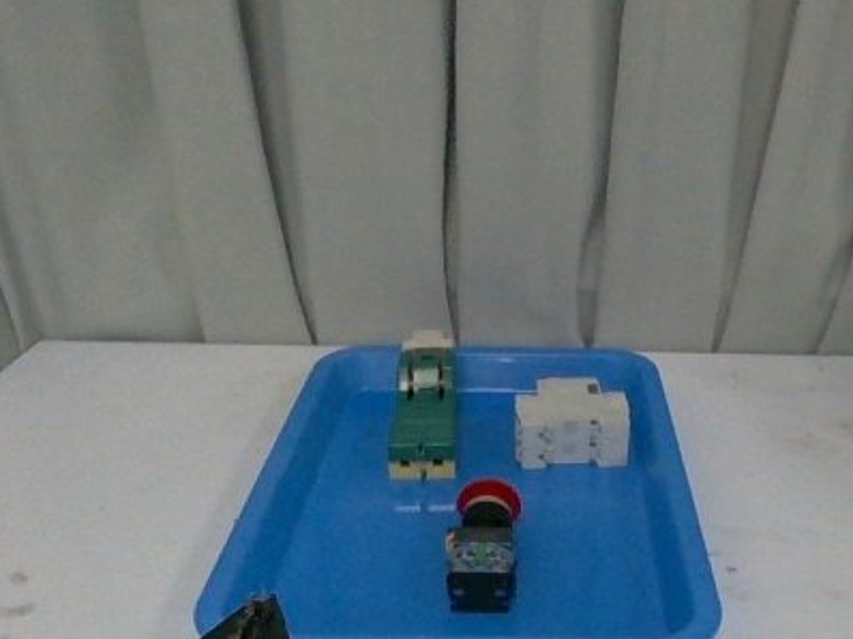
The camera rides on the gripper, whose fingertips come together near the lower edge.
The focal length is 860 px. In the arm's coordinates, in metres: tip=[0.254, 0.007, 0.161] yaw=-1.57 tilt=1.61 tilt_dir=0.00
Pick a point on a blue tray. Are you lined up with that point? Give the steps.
Blue tray: at (339, 539)
Spot straight below the gripper: below the picture
Offset right in the picture ≈ -0.126 m
Offset up in the picture ≈ 0.354 m
Picture right, in the arm's axes = (cos(yaw), sin(yaw)) = (cos(-1.57), sin(-1.57)) = (0.001, -1.000)
Picture up, in the arm's axes = (-sin(yaw), cos(yaw)) = (1.000, 0.001)
Move = offset right * picture right + offset up * picture up = -0.126 * (0.001, -1.000) + 0.354 * (1.000, 0.001) = (0.354, 0.126) m
Goal = tip + move = (0.254, 0.007) + (0.354, 0.126) = (0.608, 0.133) m
Length of the move = sqrt(0.354^2 + 0.126^2) = 0.376 m
Lined up (within 0.02 m)? 0.376 >= 0.02, so no
